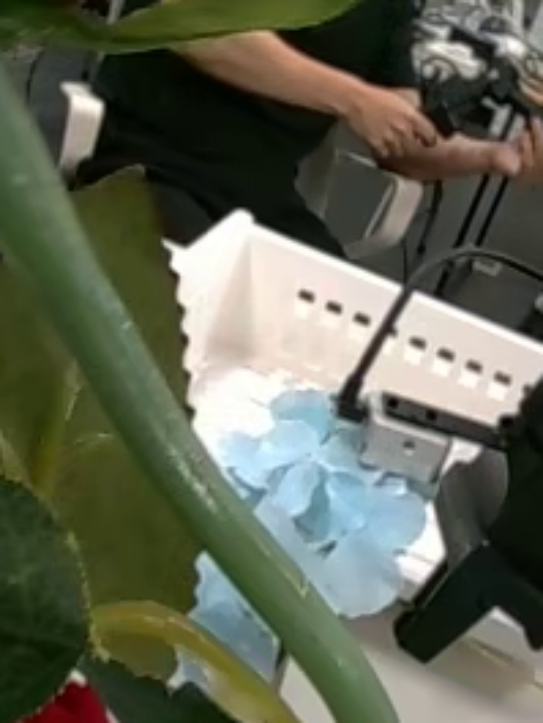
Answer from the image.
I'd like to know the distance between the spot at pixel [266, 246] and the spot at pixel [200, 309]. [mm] ~98 mm
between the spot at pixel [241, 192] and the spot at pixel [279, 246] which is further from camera the spot at pixel [241, 192]
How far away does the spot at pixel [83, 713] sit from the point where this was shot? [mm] ~499 mm
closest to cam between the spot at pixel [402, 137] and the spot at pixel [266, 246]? the spot at pixel [266, 246]
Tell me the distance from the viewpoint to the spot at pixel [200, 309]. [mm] ~818 mm
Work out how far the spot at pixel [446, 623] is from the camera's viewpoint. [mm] ~523 mm
